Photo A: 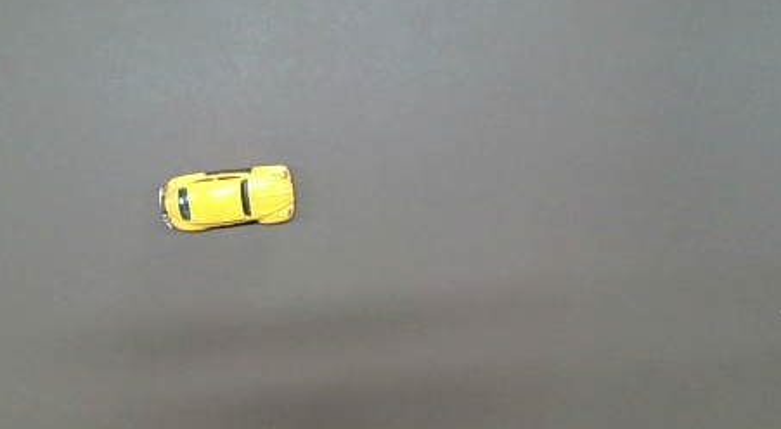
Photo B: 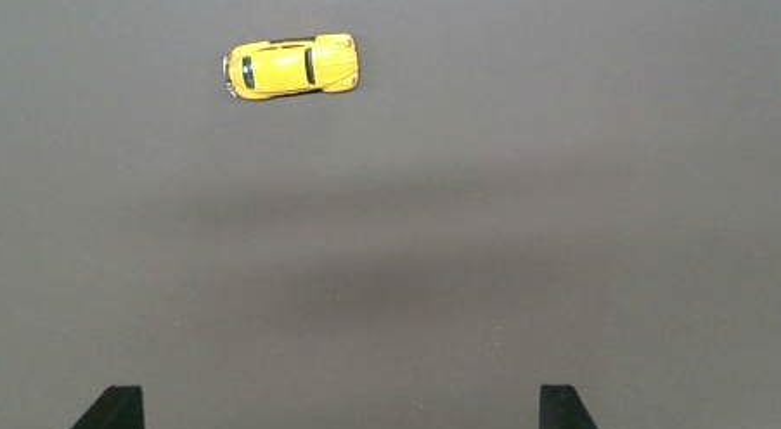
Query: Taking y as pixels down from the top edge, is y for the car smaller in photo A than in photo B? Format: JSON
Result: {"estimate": "no"}
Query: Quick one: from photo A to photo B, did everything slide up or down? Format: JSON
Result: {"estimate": "up"}
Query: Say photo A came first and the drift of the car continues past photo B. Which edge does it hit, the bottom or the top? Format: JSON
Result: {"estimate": "the top"}
